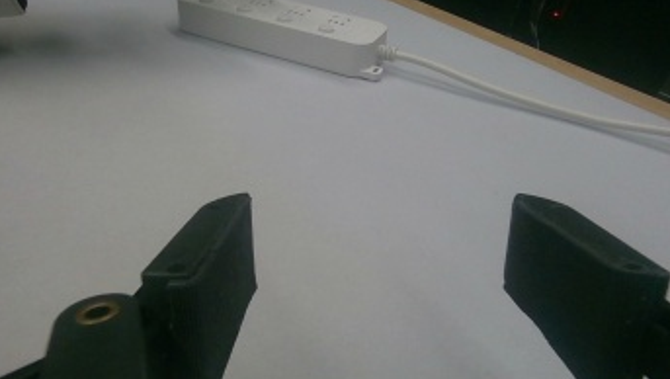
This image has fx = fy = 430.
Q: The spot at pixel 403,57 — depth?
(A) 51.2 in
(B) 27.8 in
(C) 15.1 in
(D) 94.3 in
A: (C)
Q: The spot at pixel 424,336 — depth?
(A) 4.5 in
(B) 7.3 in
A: (B)
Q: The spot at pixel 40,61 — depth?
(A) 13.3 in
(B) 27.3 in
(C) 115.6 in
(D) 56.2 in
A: (A)
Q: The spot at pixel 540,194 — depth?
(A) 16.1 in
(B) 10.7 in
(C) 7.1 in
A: (B)
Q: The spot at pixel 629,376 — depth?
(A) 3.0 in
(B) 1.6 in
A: (A)
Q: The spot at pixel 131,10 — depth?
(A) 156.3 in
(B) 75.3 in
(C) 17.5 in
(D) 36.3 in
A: (C)
